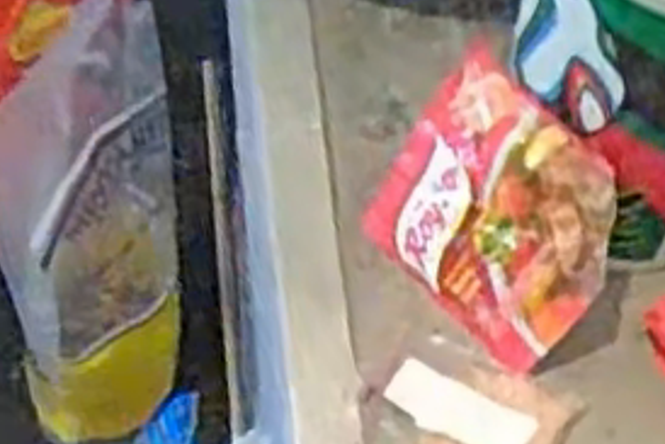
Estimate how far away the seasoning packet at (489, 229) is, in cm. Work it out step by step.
Opposite edges: (412, 128), (594, 303)
Actual size ≈ 8.4 cm
Size in pixels = √((594 - 412)² + (303 - 128)²) = 252 px
Focal length ≈ 1400 px
Distance = focal length · actual size / size in pixels = 1400 · 8.4 / 252 = 46.7 cm
